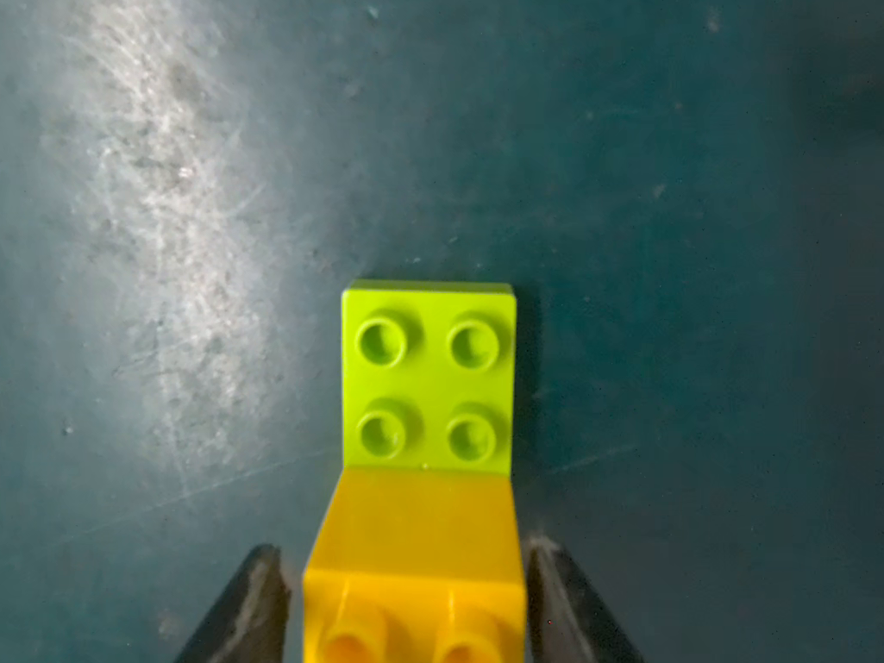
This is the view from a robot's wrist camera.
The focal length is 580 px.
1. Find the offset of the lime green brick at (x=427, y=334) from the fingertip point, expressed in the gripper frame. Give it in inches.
0.1 right, 1.1 up, 1.1 forward
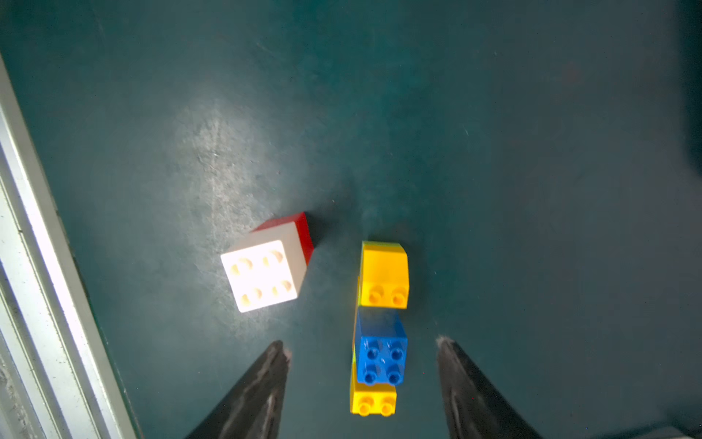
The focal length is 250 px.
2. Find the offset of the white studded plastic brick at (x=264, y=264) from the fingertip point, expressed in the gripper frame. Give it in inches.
2.0 left, 0.4 up, 1.6 forward
